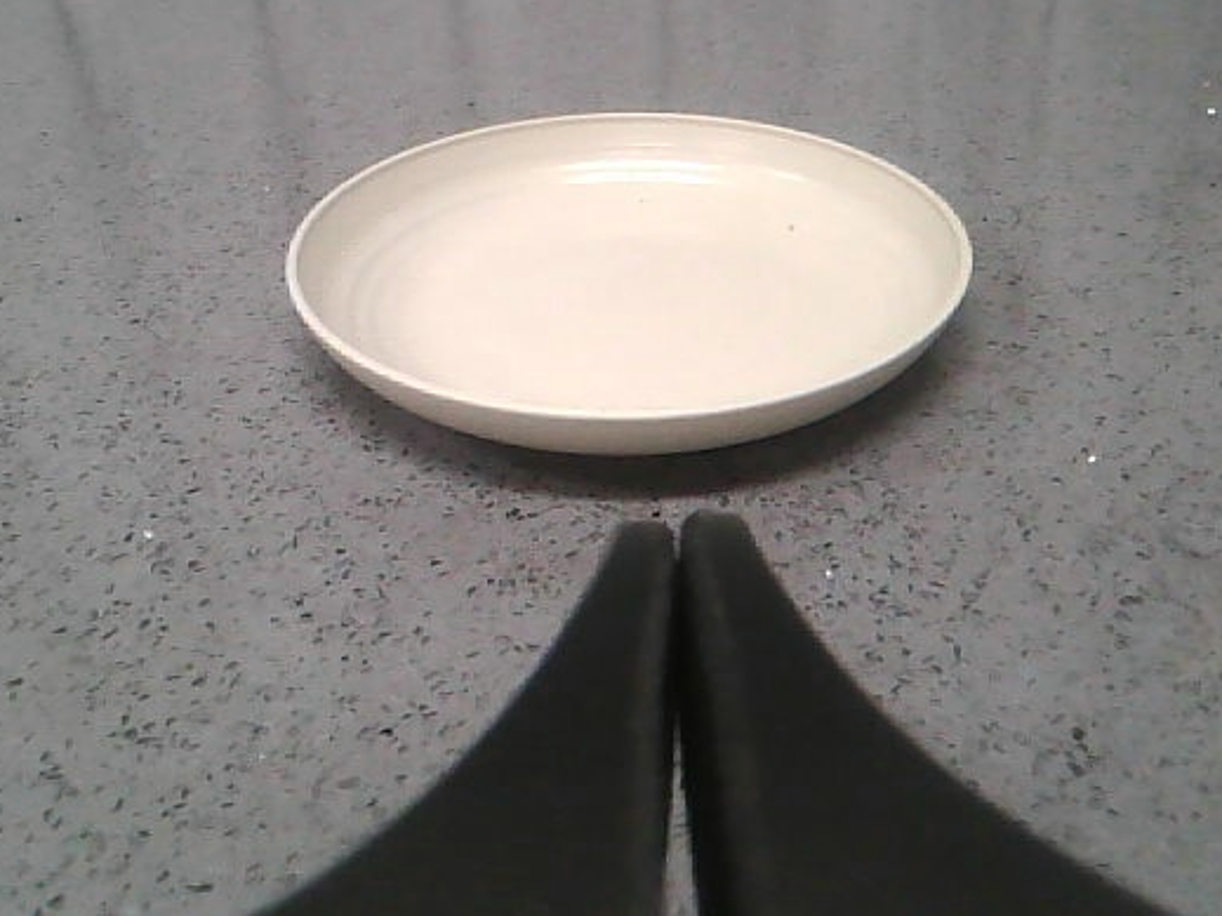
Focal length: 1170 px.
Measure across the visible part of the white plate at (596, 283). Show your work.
Real span ~ 18.2 cm
Endpoints: (288, 283), (966, 283)
Span in the image = 966 - 288 = 678 px
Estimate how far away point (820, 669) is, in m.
0.088
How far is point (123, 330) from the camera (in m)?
0.352
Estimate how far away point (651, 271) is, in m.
0.372
